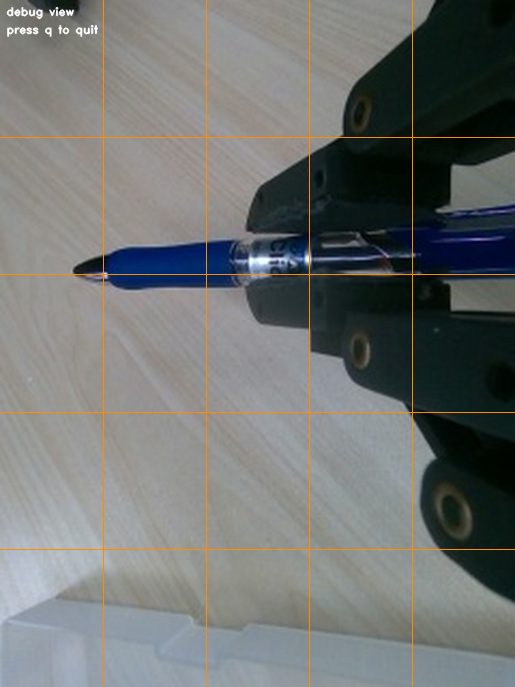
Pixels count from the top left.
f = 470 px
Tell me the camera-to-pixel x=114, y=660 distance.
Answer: 0.180 metres.
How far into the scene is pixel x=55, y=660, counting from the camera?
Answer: 0.194 metres.
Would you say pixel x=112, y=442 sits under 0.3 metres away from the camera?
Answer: Yep.
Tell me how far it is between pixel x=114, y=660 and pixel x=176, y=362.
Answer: 0.111 metres.
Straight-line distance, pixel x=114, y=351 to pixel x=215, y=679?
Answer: 0.118 metres.
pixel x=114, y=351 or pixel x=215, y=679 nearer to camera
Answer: Pixel x=215, y=679.
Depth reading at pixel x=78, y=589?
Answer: 0.190 metres.
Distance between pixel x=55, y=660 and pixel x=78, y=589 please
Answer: 0.030 metres.
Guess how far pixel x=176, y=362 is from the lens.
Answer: 0.173 metres.
